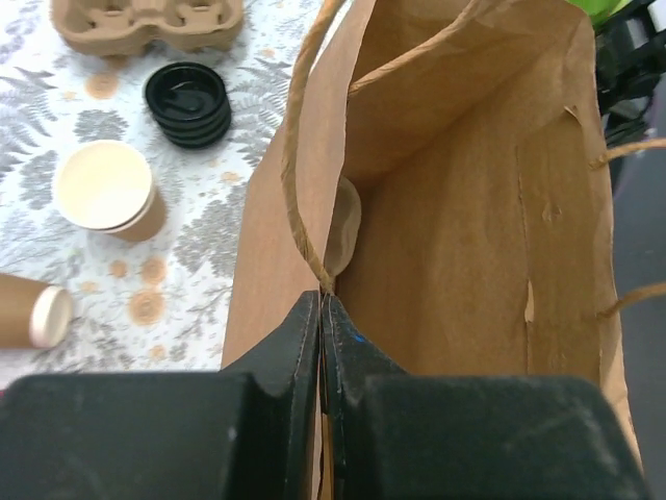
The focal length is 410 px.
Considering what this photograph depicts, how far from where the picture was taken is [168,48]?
52.8 cm

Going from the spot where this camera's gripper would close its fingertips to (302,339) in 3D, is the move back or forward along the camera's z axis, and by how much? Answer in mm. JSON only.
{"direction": "back", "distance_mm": 52}

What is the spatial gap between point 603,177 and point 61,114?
0.566 meters

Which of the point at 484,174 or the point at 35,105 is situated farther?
the point at 35,105

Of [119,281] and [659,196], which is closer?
[119,281]

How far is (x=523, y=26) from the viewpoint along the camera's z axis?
214 millimetres

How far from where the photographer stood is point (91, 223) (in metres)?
0.368

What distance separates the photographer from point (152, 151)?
19.54 inches

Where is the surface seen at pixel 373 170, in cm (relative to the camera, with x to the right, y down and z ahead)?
(4.4, -7.5, 37.0)

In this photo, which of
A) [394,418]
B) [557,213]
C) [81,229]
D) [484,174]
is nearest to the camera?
[394,418]

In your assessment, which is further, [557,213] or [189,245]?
[189,245]

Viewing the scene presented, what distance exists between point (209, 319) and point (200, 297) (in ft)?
0.089

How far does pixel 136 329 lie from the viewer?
45.0cm

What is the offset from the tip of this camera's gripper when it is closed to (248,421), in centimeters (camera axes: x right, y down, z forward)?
(-0.5, -0.4, -11.6)

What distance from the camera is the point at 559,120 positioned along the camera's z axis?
0.215 m

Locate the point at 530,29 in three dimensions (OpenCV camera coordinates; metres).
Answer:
(0.110, -0.120, 0.216)

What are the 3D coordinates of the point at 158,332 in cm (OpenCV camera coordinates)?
(-18.4, 8.8, 45.1)

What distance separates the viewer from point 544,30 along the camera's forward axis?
0.216 meters

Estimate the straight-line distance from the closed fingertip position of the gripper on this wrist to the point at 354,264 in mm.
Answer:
266

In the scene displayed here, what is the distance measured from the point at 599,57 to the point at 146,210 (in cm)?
52.2

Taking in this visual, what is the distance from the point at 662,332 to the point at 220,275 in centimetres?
54.2

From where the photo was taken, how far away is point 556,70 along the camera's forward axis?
0.220 meters

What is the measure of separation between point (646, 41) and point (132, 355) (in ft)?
2.089

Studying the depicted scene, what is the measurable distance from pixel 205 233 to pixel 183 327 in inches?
4.33

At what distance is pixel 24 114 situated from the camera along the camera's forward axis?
0.494 metres

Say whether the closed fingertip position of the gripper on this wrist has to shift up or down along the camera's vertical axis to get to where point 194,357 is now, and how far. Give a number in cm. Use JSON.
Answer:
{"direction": "down", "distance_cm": 9.6}

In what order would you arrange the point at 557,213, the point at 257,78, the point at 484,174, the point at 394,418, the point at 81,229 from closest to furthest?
1. the point at 394,418
2. the point at 557,213
3. the point at 484,174
4. the point at 81,229
5. the point at 257,78
